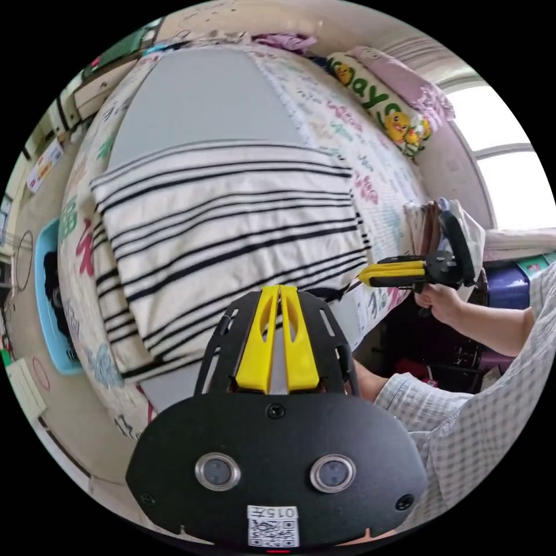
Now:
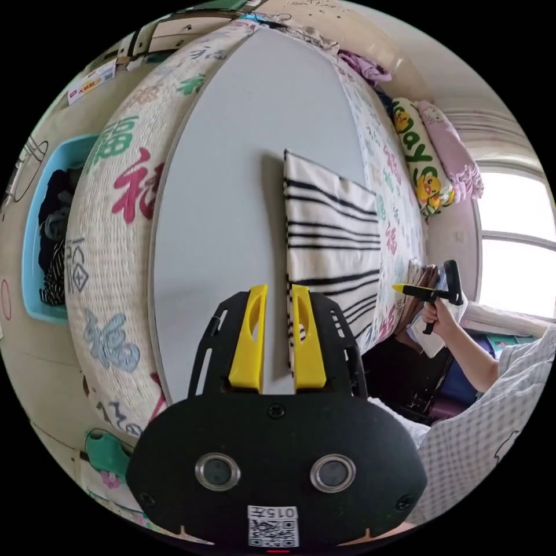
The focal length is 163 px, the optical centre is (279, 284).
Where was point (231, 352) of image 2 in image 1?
on the gripper
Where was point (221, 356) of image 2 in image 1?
on the gripper
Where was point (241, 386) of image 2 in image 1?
on the gripper
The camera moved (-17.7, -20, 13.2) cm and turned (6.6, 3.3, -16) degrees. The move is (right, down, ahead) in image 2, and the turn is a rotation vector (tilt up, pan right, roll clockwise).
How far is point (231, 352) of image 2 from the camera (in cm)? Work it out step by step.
In image 1: it moves with the camera, so can't triangulate
Depth ≈ 7.2 cm
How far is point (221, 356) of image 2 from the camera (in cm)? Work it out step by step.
In image 1: it moves with the camera, so can't triangulate
Depth ≈ 7.0 cm
